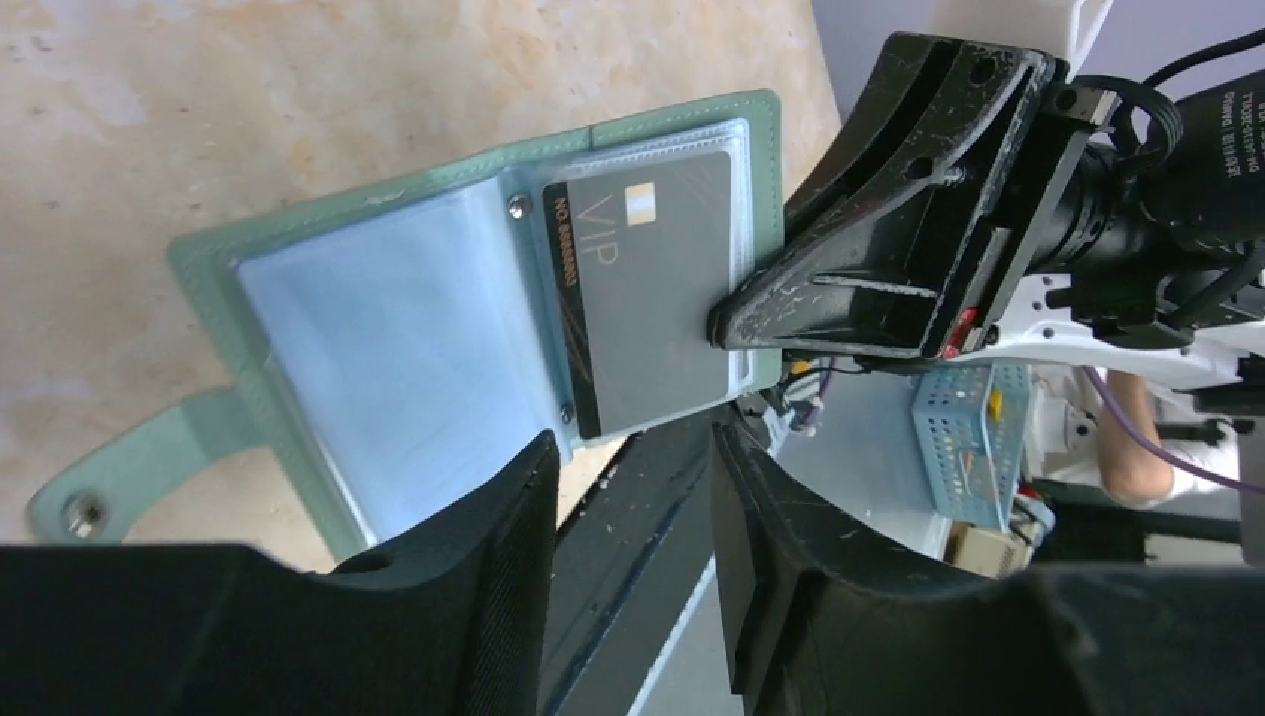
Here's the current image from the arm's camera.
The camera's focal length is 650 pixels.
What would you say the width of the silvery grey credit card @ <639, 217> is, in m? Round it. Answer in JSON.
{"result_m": 0.05}
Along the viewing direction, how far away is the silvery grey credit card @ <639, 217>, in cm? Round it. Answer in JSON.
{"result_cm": 17}
